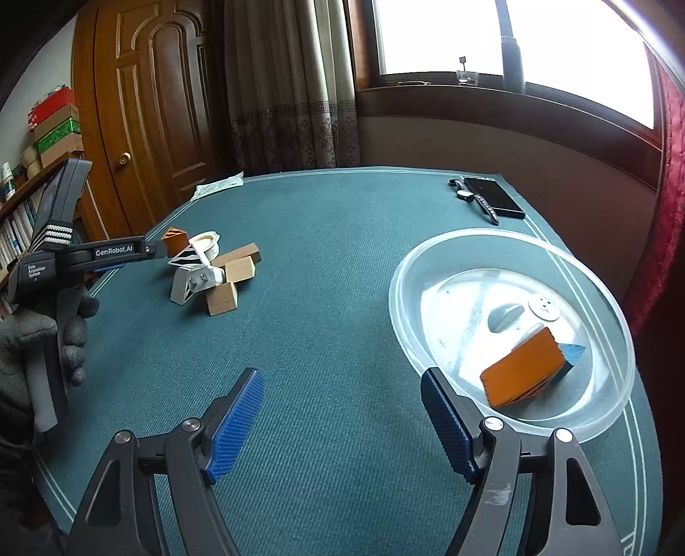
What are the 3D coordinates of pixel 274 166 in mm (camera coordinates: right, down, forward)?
(-295, -576, 990)

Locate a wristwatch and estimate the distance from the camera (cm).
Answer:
(470, 198), 38.3 cm

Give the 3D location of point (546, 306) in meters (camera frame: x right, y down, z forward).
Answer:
(0.194, 0.005, 0.198)

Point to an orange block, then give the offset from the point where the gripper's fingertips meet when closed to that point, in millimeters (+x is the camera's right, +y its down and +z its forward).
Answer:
(525, 372), offset (113, 8, 5)

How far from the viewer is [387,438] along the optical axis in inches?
5.62

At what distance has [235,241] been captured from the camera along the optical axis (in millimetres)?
351

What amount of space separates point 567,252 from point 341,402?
0.350 m

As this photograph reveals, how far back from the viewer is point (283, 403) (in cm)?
16.7

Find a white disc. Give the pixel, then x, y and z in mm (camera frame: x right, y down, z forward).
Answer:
[545, 307], at (191, 5, 198)

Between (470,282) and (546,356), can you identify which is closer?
(546,356)

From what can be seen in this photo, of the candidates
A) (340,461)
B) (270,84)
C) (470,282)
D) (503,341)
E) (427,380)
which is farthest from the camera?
(270,84)

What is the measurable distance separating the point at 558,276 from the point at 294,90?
1.022m

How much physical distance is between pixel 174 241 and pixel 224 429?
0.298 metres

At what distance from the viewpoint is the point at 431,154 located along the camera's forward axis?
0.711 metres

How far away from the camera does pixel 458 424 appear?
0.244ft

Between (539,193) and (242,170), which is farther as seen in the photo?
(242,170)

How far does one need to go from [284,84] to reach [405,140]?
0.542 metres

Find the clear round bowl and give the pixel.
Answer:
[428,265]

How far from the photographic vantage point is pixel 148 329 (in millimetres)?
231

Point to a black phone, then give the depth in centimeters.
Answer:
[495, 196], 37.7 centimeters

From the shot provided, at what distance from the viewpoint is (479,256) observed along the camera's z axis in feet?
0.816

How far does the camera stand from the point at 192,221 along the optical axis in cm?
44.8
